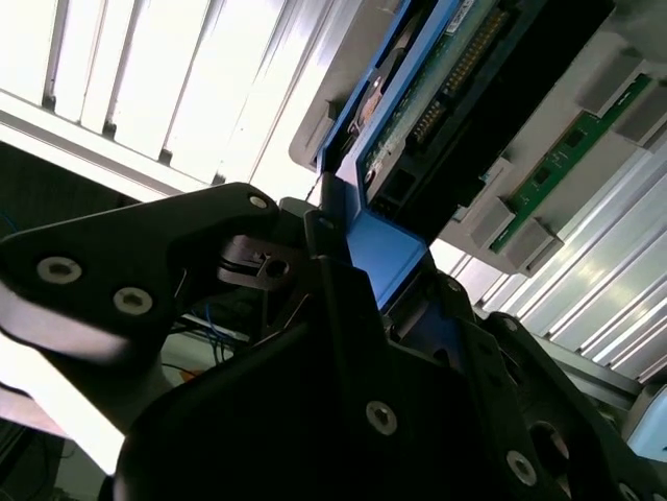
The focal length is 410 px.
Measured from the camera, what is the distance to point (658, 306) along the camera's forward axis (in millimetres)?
354

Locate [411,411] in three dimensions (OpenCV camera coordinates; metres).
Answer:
(0.015, 0.030, 0.076)

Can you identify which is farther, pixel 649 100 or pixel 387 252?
pixel 649 100

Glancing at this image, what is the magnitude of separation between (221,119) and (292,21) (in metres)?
0.076

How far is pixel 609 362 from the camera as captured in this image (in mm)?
390

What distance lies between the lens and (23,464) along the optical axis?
1633mm

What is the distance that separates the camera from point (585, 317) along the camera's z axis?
0.361m

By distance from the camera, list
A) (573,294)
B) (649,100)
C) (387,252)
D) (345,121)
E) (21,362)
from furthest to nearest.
(573,294), (649,100), (345,121), (387,252), (21,362)

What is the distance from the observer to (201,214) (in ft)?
0.308

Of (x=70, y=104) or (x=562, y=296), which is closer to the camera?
(x=70, y=104)

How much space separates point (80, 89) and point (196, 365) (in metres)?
1.243

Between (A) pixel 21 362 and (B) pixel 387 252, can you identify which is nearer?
(A) pixel 21 362

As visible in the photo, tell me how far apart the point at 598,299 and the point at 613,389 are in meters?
0.132

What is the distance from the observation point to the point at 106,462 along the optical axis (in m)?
0.063

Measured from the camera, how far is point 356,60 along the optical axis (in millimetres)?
249

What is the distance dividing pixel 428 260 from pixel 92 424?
0.101 meters

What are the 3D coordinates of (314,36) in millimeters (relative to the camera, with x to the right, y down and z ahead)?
(-11, -128, 247)

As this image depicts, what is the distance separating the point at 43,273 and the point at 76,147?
27.0cm

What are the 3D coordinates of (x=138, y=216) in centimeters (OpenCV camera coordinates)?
(-4.0, -0.7, 8.5)

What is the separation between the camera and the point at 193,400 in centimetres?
6.0

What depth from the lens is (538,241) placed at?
292mm

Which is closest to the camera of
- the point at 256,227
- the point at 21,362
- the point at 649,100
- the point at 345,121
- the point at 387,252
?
the point at 21,362
